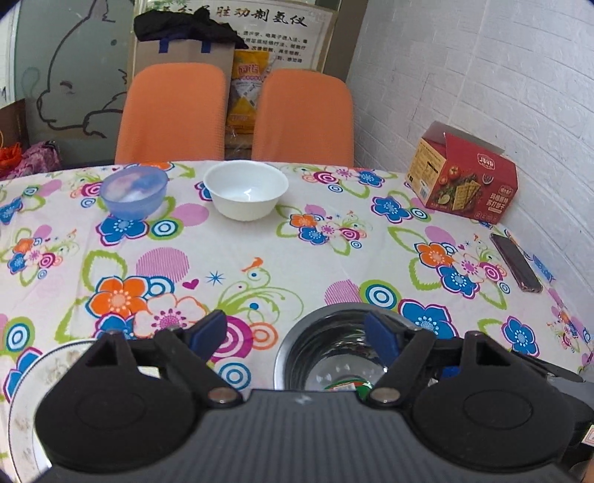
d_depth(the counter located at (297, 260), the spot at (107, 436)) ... 30.1 cm
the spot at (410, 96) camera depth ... 84.4 cm
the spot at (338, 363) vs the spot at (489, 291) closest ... The spot at (338, 363)
